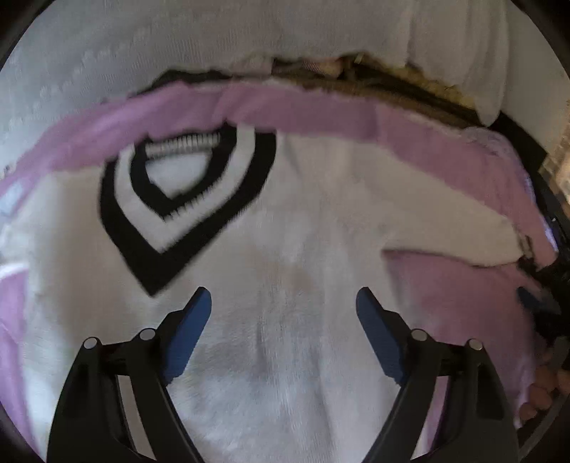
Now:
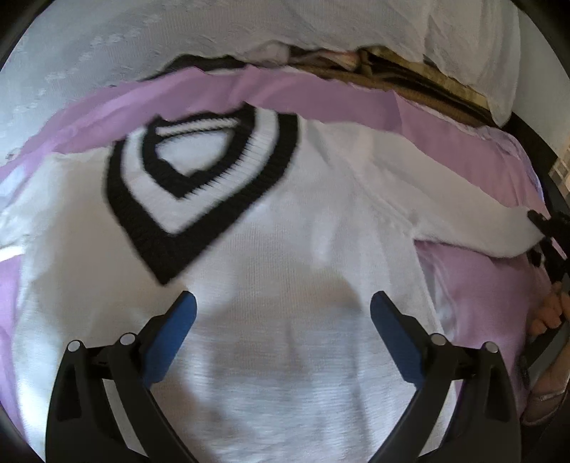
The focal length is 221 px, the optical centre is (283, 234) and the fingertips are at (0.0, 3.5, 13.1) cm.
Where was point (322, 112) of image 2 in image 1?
[302, 125]
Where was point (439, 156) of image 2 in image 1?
[419, 163]
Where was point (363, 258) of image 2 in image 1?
[331, 269]
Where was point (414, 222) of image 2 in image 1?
[384, 232]
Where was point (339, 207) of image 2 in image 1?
[310, 221]
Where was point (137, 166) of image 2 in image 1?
[127, 186]
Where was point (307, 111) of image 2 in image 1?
[288, 125]
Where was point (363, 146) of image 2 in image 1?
[338, 160]
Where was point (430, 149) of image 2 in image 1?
[410, 156]
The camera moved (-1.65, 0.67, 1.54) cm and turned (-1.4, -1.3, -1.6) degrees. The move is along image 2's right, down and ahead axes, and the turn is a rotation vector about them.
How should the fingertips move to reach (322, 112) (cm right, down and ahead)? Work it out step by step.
In image 1: (302, 125)
Lens distortion: too large to triangulate
Depth by eye ≈ 24.5 cm
Right of the camera ≈ 4.9 cm
Down from the camera ≈ -15.4 cm
Offset = (right, down, depth) - fingertips = (4.9, -15.4, 24.5) - (0.0, 3.5, 13.1) = (4.9, -18.9, 11.4) cm
Between the fingers? no
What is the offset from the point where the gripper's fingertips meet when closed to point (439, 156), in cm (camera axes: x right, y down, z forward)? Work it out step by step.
In image 1: (419, 163)
Lens distortion: too large to triangulate
Depth by eye ≈ 22.5 cm
Right of the camera ≈ 20.6 cm
Down from the camera ≈ -10.4 cm
Offset = (right, down, depth) - fingertips = (20.6, -10.4, 22.5) - (0.0, 3.5, 13.1) = (20.6, -13.9, 9.4) cm
Between the fingers? no
